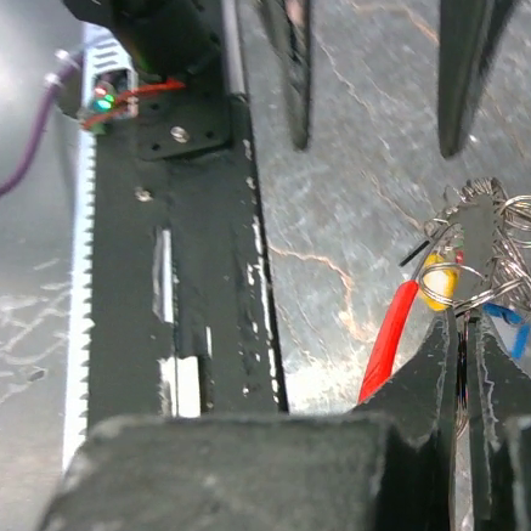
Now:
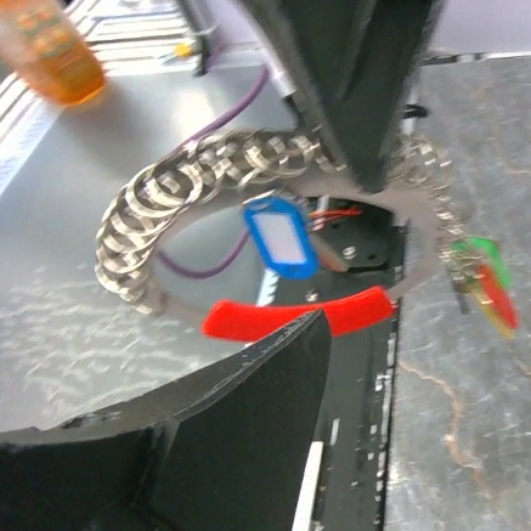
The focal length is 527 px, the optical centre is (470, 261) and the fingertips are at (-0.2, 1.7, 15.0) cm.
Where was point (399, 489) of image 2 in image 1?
[298, 382]
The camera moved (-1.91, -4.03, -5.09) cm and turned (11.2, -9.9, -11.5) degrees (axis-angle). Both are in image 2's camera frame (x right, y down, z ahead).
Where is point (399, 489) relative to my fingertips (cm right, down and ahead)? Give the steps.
Match in image 1: (298, 382)
Lens distortion: small
With the camera's turn undone = (298, 382) rotated by (-11.2, 9.9, 11.5) degrees = (356, 459)
Disparity in x = 356 - 399 = -43 px
Pixels from centre = 356 - 470 = -114 px
Depth = (focal length · move right - pixels from centre · move ahead) / disparity = (527 · (-1.91) - (-114) · (-5.09)) / (-43) = (-1006.57 - 580.26) / (-43) = -1586.83 / (-43) = 36.9 cm
Right of the camera = (x - centre x) · depth / focal length = (399 - 470) · 36.9 / 527 = -5.0 cm
Down from the camera = (y - centre y) · depth / focal length = (489 - 261) · 36.9 / 527 = 16.0 cm
From the fingertips = (right, down, depth) - fingertips = (-5.0, 16.0, 36.9) - (-0.2, 1.7, 15.0) = (-4.8, 14.3, 21.9) cm
Between the fingers? no
